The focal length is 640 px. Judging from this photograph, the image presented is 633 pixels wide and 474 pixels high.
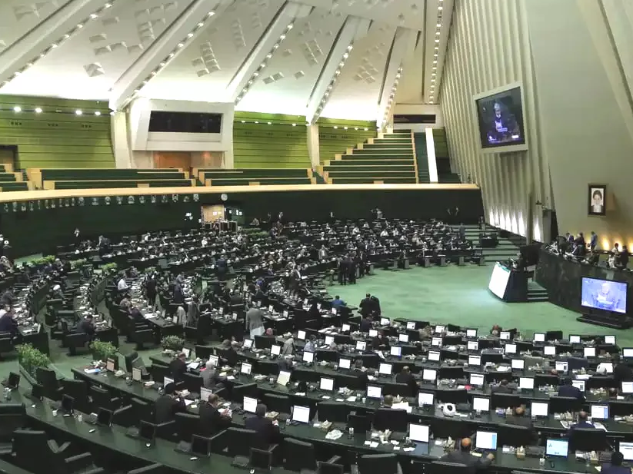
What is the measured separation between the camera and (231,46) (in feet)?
111

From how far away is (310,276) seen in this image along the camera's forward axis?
2541 cm

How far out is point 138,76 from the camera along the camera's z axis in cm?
3210

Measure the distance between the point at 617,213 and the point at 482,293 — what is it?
521 cm

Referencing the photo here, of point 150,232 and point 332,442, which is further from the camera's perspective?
point 150,232

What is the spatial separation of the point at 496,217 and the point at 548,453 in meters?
28.4

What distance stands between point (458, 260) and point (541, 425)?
68.3 ft

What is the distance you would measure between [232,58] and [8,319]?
23.4m

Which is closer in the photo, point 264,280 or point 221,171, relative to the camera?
point 264,280

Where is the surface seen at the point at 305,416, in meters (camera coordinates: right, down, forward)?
(-0.14, 2.49, 8.89)

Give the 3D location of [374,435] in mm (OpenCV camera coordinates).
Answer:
(760, 2595, 8365)

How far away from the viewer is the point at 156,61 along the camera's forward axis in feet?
102

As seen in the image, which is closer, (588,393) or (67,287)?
(588,393)

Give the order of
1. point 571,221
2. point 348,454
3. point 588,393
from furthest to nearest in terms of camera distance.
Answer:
1. point 571,221
2. point 588,393
3. point 348,454

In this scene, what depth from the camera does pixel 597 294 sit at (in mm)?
18158

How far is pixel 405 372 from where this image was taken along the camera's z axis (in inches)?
411

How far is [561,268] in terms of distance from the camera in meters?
19.9

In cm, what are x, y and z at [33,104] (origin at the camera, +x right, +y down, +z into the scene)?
(-1445, -679, 3363)

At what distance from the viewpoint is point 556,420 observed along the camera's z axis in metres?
8.70

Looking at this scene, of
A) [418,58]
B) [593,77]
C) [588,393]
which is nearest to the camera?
[588,393]

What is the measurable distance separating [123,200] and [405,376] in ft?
78.0

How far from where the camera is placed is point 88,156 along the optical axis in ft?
119

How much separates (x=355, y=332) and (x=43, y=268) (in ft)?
40.0
